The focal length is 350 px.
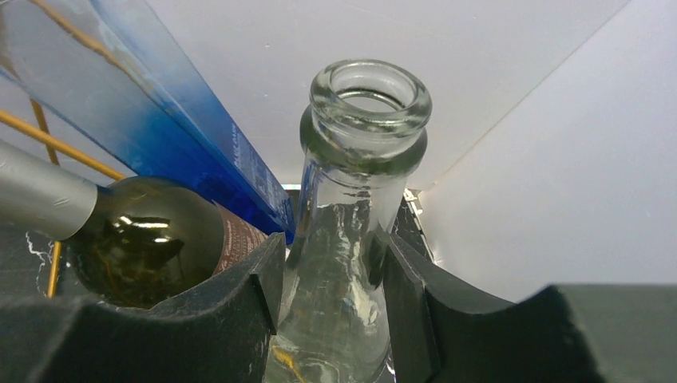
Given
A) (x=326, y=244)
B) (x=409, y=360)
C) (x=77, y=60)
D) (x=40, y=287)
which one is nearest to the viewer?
(x=409, y=360)

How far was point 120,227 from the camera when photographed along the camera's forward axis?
0.159 metres

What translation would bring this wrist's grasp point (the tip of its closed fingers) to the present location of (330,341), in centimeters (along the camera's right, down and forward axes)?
(-0.2, 4.5, 0.1)

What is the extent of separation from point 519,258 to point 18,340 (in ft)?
1.487

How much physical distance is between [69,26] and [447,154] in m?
0.432

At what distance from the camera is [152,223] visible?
16.8 centimetres

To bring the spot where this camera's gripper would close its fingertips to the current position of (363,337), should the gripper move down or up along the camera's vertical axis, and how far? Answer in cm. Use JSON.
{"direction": "down", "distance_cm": 4.3}

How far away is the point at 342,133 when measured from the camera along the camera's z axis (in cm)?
10.5

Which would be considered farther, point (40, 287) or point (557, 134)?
point (557, 134)

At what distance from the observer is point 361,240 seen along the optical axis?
0.436ft

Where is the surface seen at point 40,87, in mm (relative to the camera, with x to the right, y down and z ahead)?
(-146, -53, 167)

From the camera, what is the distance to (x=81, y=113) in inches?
7.18

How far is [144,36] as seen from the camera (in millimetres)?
180

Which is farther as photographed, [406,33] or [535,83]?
[535,83]

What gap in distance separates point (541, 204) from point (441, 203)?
0.513 feet

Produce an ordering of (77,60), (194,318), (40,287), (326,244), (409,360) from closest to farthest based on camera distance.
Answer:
(194,318)
(409,360)
(326,244)
(77,60)
(40,287)

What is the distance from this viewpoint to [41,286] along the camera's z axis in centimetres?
28.2

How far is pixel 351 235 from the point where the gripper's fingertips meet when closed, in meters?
0.020

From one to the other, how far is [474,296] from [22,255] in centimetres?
36.7

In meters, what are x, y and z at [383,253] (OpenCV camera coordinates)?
(0.018, 0.024, 0.140)

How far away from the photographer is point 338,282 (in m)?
0.143

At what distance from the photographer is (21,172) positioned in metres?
0.125

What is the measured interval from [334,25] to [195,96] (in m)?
0.137

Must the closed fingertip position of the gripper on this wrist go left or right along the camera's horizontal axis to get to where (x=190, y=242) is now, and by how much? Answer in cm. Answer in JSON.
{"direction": "left", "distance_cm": 7.6}

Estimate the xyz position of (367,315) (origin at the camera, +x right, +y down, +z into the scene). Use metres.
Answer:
(0.012, 0.052, 0.149)

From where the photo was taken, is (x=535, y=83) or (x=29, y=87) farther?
(x=535, y=83)

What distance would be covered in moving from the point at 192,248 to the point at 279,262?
74mm
